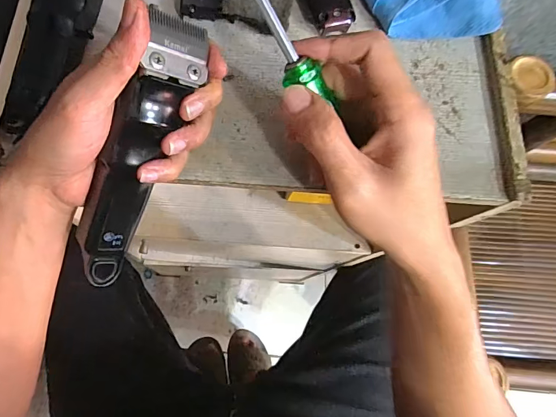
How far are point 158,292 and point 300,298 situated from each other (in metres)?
0.396

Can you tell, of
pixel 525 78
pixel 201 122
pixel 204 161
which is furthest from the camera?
pixel 525 78

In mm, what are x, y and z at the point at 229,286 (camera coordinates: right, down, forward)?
(-144, 219, 1160)

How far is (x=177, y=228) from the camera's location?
548 millimetres

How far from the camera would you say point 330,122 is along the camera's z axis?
0.223 metres

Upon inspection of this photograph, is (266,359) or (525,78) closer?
(525,78)

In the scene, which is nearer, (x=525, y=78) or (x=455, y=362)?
(x=455, y=362)

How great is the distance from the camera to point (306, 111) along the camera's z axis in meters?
0.229

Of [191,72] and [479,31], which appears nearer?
[191,72]

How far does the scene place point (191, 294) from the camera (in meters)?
1.134

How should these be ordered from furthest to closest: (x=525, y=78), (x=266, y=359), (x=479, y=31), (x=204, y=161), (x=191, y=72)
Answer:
(x=266, y=359) > (x=525, y=78) > (x=479, y=31) > (x=204, y=161) > (x=191, y=72)

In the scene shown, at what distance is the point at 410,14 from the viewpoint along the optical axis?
0.337 m

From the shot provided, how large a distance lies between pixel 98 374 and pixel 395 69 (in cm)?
53.2

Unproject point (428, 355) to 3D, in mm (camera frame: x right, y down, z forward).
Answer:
(102, 101, 314)

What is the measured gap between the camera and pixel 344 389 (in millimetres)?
570

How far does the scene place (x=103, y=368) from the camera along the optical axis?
540mm

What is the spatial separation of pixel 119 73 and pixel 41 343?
24.0 cm

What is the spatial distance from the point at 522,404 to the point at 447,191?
124.6cm

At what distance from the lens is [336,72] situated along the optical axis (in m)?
0.251

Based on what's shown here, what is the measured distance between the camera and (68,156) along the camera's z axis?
21.3 centimetres

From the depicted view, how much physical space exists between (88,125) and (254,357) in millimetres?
883

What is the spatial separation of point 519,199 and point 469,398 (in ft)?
0.470

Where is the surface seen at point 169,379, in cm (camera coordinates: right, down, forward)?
(-14.3, 22.0, 52.9)
